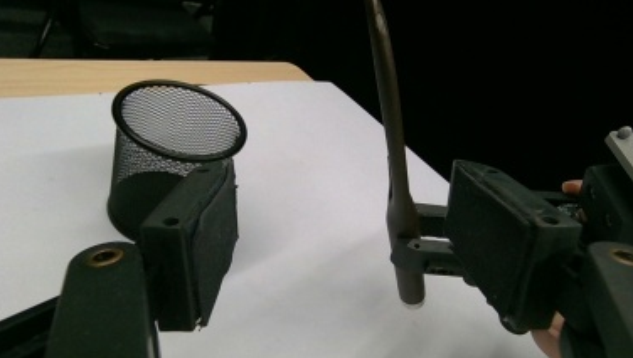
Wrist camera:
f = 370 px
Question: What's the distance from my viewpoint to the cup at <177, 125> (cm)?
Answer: Approximately 29.3 centimetres.

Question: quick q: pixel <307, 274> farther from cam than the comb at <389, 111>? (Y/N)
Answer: Y.

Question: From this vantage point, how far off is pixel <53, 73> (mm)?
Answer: Approximately 413 millimetres.

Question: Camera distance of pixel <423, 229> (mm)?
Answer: Approximately 223 millimetres.

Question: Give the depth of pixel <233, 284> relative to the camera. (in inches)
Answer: Approximately 11.4 inches.

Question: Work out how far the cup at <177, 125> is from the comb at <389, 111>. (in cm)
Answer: Approximately 20.1 centimetres.

